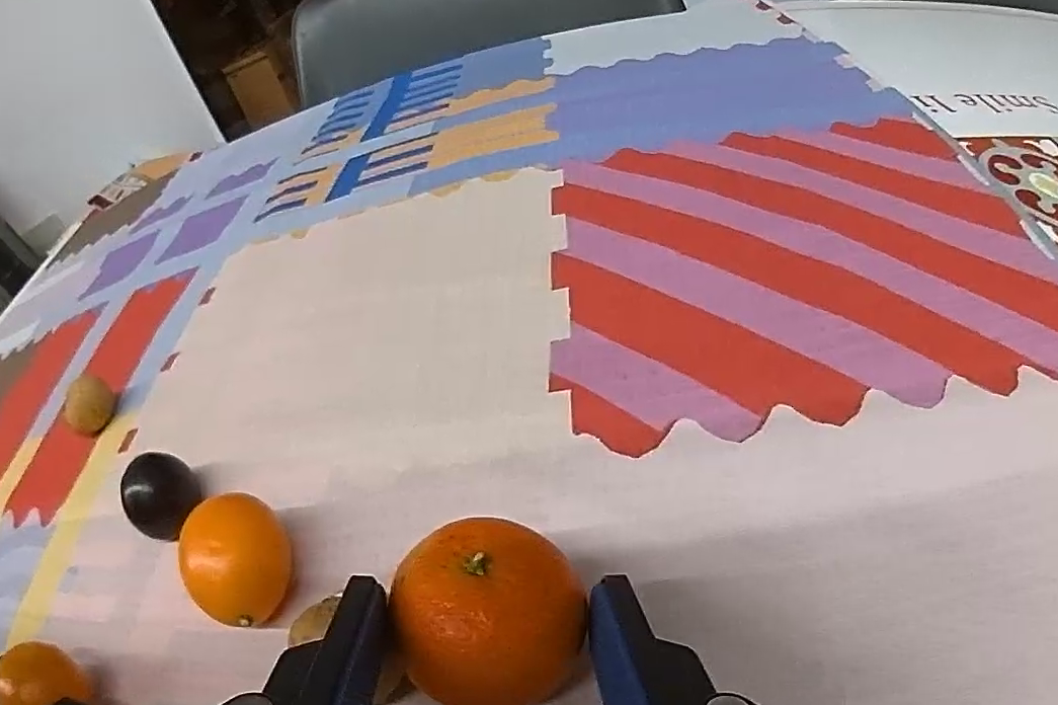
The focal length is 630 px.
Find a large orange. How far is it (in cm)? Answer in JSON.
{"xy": [486, 603], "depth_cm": 10.8}
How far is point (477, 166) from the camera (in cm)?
30.3
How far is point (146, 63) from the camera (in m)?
1.236
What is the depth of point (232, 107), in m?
1.113
